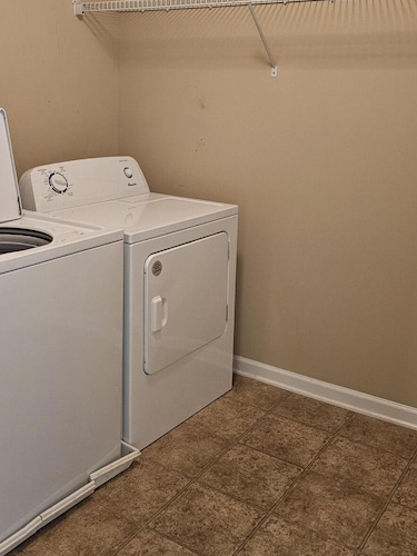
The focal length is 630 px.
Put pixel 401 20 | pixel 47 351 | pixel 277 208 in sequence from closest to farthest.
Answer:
pixel 47 351 → pixel 401 20 → pixel 277 208

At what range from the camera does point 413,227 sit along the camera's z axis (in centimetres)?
243

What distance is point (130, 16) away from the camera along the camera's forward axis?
9.49ft

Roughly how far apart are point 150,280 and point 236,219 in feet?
2.01

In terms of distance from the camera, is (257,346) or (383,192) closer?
(383,192)

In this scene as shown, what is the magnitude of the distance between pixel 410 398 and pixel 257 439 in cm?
65

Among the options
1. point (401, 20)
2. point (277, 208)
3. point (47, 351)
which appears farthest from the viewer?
point (277, 208)

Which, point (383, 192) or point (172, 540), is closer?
point (172, 540)

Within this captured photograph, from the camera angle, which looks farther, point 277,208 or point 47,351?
point 277,208

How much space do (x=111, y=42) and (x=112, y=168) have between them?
664 millimetres

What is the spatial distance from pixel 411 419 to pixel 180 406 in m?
0.93

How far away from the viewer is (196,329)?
253cm

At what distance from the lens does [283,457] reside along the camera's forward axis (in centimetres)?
237

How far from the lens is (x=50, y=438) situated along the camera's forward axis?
1927mm

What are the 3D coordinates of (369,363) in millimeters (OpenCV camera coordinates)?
(662, 346, 2660)

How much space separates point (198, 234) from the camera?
96.1 inches

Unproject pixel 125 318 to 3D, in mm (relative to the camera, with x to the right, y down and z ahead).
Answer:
(-290, 139, 2188)

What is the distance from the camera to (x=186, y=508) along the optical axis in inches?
81.5

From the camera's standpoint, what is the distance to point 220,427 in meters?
2.56

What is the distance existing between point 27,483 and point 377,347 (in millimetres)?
1469

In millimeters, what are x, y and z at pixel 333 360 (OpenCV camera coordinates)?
(530, 350, 2751)

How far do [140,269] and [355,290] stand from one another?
3.13 ft

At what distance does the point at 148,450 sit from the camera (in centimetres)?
238
